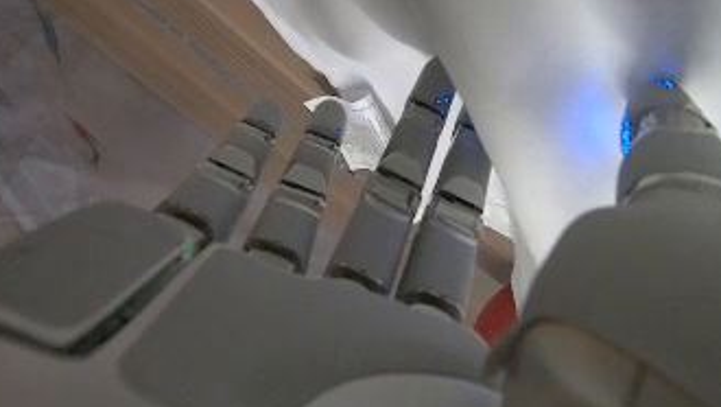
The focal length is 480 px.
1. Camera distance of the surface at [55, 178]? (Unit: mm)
About 527 mm.
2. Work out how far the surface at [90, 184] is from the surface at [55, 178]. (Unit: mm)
About 33 mm.
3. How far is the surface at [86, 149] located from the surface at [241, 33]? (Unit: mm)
About 351 mm.
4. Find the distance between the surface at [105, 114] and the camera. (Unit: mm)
About 547 mm.
